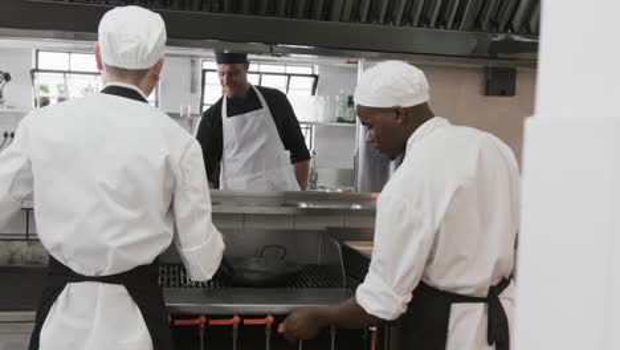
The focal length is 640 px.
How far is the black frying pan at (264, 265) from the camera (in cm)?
230.3
